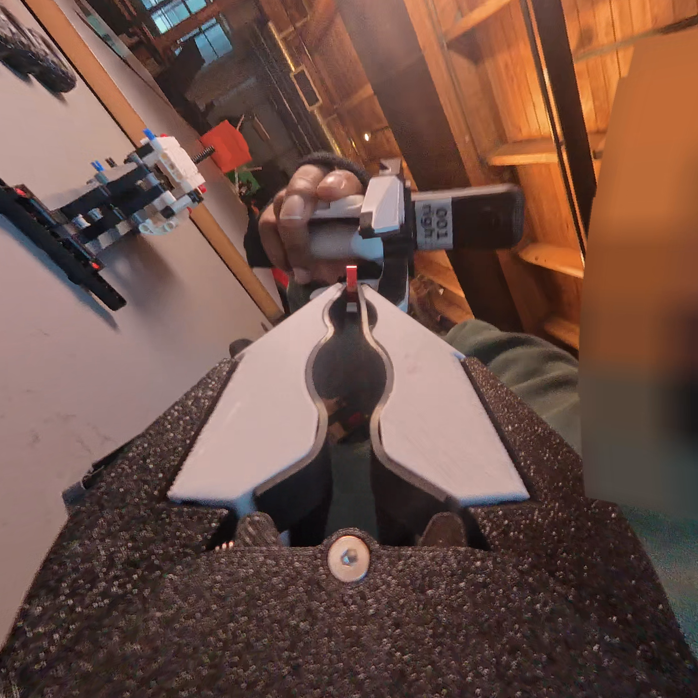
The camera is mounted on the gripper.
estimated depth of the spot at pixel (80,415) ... 170 mm
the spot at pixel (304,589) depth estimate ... 51 mm
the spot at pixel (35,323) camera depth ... 176 mm
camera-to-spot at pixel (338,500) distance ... 345 mm
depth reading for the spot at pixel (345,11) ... 3547 mm
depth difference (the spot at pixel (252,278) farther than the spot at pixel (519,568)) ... 633 mm
